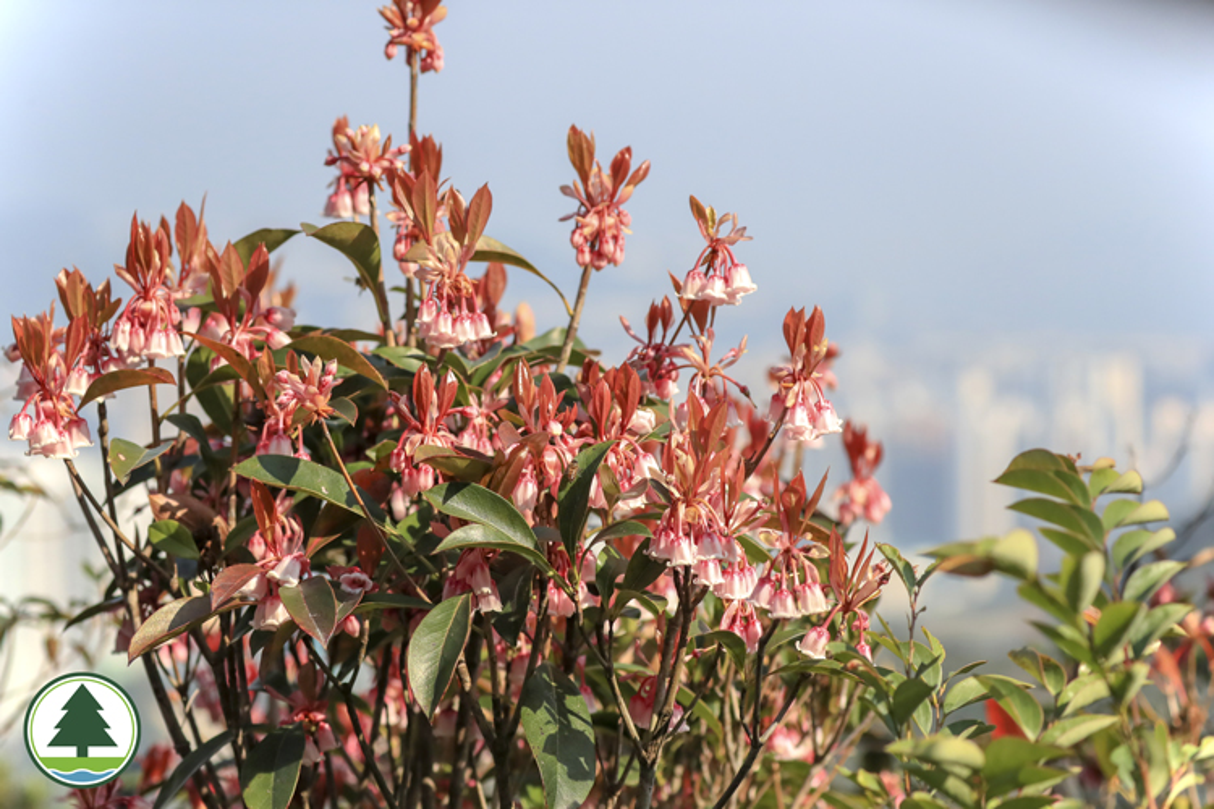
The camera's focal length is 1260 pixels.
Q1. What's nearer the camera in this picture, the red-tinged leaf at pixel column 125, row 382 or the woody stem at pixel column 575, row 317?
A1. The red-tinged leaf

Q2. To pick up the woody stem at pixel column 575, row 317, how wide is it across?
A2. 0.2 in

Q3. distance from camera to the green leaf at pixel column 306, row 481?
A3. 18.1 in

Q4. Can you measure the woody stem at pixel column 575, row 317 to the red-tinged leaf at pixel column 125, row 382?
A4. 7.6 in

